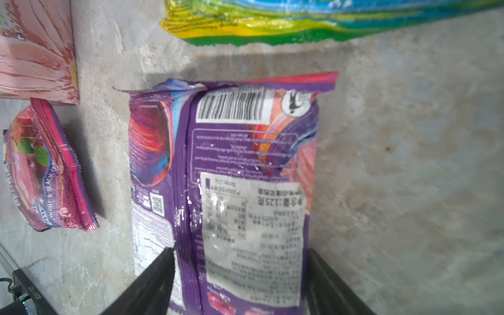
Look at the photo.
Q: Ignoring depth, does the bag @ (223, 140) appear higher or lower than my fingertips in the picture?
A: In the picture, the bag @ (223, 140) appears higher than the fingertips.
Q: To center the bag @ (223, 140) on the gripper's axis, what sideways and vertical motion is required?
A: It's 5 millimeters left and 60 millimeters up in the gripper's frame.
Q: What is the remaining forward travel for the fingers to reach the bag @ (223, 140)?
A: The bag @ (223, 140): 7 millimeters.
